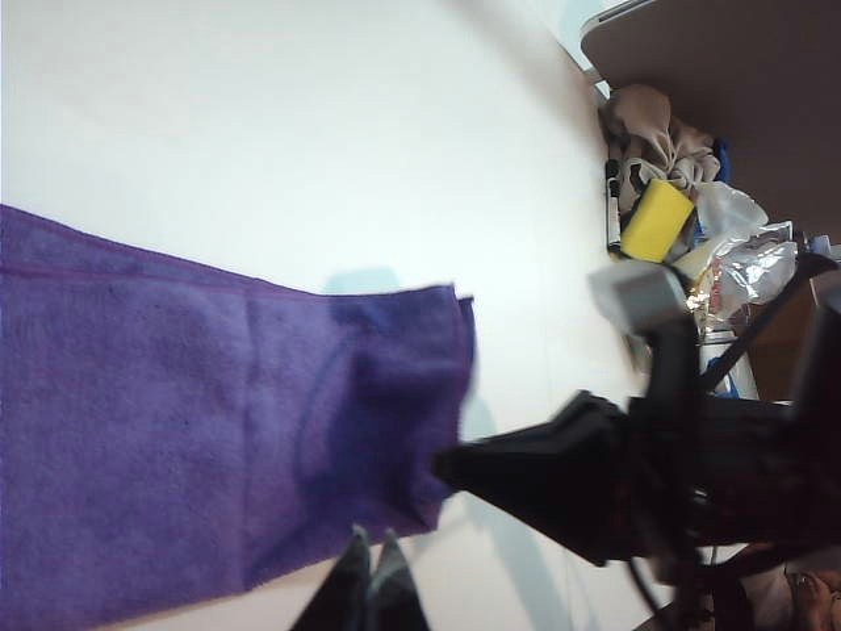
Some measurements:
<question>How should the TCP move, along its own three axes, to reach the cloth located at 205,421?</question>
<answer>left by 92 millimetres, down by 90 millimetres and forward by 144 millimetres</answer>
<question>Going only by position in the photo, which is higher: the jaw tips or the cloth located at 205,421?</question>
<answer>the cloth located at 205,421</answer>
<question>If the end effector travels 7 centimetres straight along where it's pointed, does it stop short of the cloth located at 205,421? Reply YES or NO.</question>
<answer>YES</answer>
